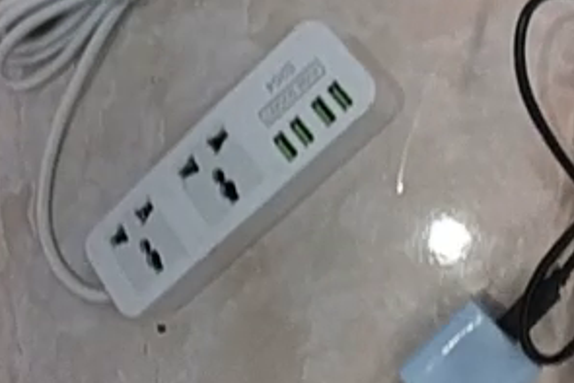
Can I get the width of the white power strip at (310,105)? approximately 55 mm
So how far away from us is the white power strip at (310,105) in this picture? approximately 284 mm
